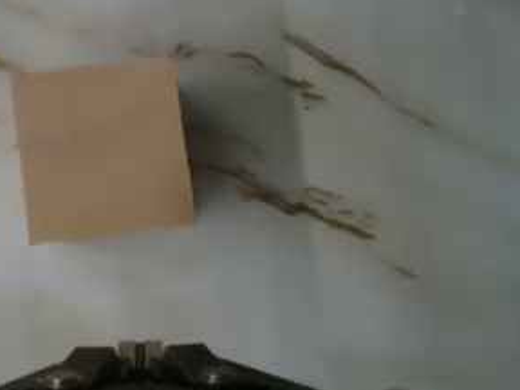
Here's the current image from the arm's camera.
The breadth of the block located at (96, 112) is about 5.5 cm.
